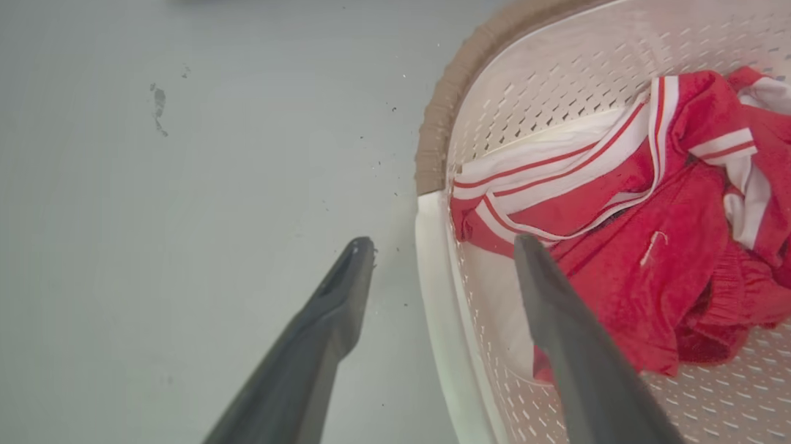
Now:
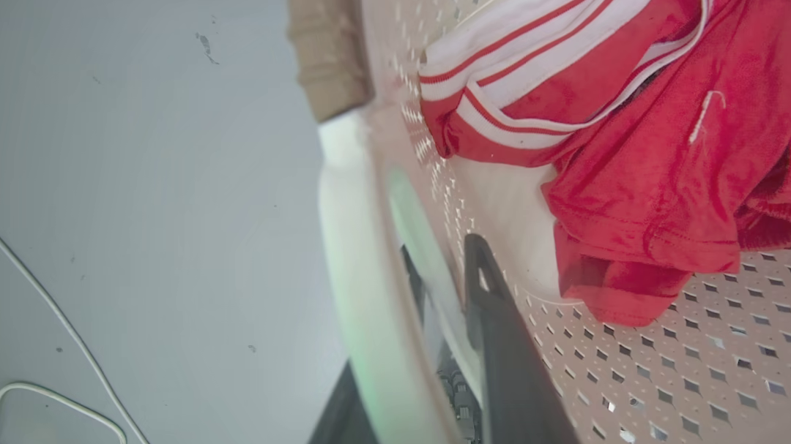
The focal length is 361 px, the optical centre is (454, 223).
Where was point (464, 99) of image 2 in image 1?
moved
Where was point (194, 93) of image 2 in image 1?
[108, 171]
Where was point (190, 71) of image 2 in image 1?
[114, 137]
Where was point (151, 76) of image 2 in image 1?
[58, 131]
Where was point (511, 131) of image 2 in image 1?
moved
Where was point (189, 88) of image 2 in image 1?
[104, 161]
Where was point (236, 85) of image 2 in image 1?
[174, 174]
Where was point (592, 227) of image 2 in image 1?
out of view
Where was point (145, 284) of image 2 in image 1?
out of view
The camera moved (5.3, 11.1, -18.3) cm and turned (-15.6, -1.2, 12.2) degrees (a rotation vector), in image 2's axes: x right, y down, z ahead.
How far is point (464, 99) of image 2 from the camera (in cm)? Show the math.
In image 1: it moved, so can't triangulate
Depth ≈ 20.1 cm
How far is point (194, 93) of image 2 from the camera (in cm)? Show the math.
In image 1: (108, 171)
Lens distortion: too large to triangulate
Depth ≈ 45.2 cm
